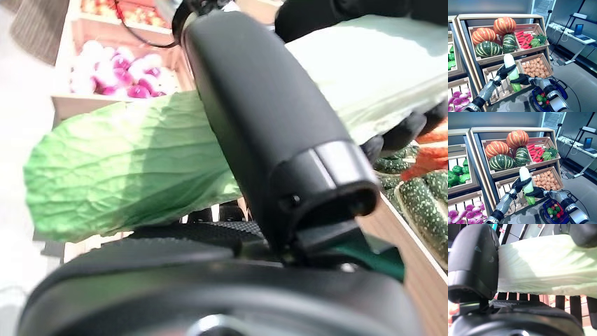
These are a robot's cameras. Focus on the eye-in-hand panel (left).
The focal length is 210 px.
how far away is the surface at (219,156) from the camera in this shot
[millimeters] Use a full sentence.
In camera coordinates, the surface at (219,156) has a depth of 91 millimeters.
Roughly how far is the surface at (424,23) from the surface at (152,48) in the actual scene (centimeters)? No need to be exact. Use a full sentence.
In the real scene, the surface at (424,23) and the surface at (152,48) are separated by 93 centimeters, point to point.
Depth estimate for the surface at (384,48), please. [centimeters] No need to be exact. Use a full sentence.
The z-distance from the camera to the surface at (384,48) is 10 centimeters.
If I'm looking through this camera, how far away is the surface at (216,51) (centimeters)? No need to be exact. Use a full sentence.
The distance from the camera to the surface at (216,51) is 7 centimeters.
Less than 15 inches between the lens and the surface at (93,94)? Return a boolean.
False
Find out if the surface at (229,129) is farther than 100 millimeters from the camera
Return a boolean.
False
